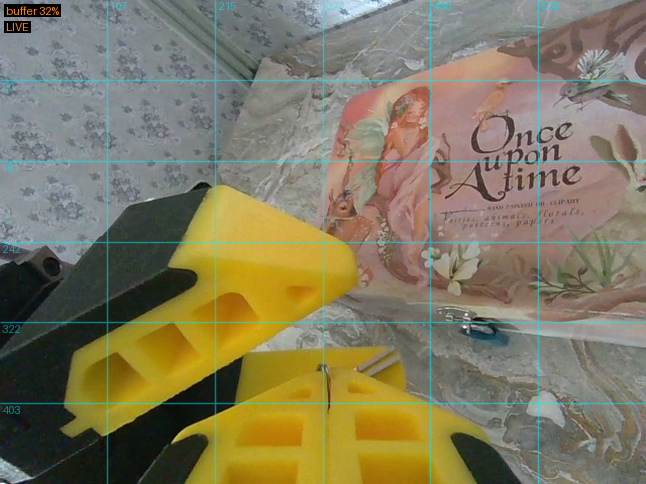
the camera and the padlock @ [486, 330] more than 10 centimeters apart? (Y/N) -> Y
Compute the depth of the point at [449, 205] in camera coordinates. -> 24.5 centimeters
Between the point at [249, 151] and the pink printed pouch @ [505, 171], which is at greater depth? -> The point at [249, 151]
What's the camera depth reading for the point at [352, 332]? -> 35.9 centimeters
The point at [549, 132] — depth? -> 22.0 centimeters
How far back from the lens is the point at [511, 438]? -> 25.1 centimeters
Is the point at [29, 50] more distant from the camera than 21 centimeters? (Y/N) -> Y
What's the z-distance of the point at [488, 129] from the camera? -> 24.6 centimeters
